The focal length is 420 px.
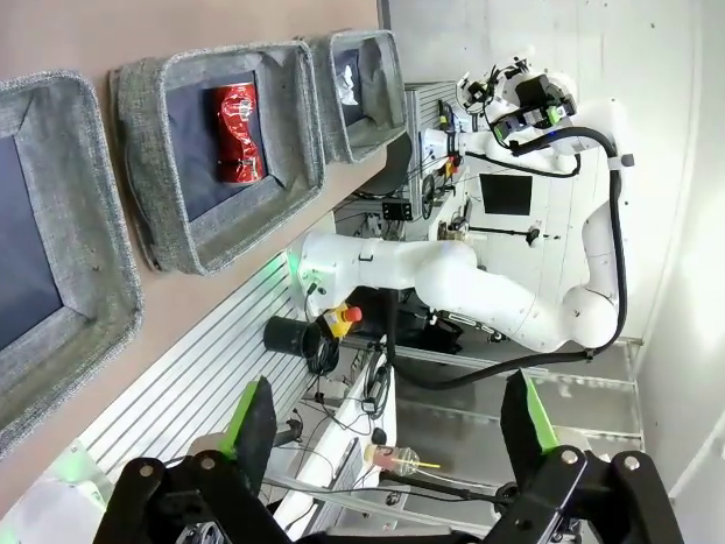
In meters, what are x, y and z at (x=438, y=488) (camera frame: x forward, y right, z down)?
(1.330, 0.266, 0.757)

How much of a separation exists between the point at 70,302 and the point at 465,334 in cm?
402.6

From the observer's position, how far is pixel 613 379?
10.900 feet

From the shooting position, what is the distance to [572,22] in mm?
2550

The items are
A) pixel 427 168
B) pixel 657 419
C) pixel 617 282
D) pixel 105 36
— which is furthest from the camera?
pixel 657 419

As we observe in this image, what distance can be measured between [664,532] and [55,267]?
41.9 centimetres

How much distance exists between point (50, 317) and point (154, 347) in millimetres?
150

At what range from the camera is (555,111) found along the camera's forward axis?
597mm

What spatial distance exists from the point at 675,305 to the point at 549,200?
4.750 ft

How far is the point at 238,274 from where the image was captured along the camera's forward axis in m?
0.57

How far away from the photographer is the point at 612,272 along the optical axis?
2.355 feet

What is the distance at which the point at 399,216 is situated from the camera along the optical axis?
2057 mm

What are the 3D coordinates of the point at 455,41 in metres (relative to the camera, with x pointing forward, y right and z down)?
(3.017, 0.744, -1.866)

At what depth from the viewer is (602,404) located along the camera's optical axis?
3.10 meters

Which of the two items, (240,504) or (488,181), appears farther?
(488,181)

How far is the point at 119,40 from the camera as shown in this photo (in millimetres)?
325

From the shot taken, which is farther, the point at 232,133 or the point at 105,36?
the point at 232,133

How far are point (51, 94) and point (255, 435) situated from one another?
0.30 meters

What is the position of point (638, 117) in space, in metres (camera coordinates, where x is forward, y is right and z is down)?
(2.690, 2.175, -1.236)

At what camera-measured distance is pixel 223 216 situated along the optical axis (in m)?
0.52

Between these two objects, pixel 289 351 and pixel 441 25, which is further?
pixel 441 25

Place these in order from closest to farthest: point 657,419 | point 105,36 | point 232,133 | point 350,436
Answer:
point 105,36, point 232,133, point 350,436, point 657,419

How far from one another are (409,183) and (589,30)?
2180 millimetres
